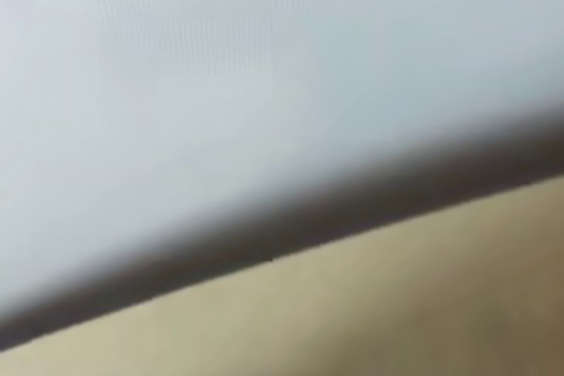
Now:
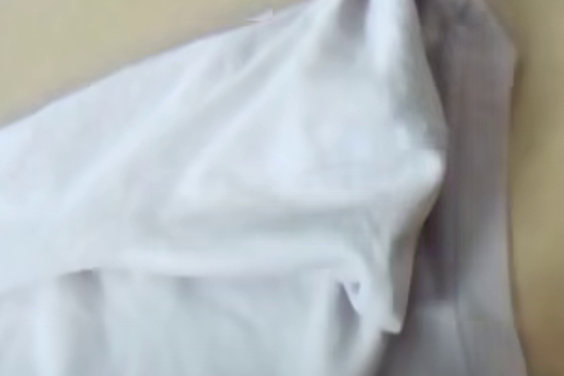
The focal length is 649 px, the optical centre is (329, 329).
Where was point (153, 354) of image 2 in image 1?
out of view
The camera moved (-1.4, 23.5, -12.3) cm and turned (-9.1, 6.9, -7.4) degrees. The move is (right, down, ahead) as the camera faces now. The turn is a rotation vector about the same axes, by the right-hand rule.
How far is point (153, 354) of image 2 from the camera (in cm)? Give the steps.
Match in image 1: out of view, so can't triangulate
Depth by eye ≈ 25.7 cm
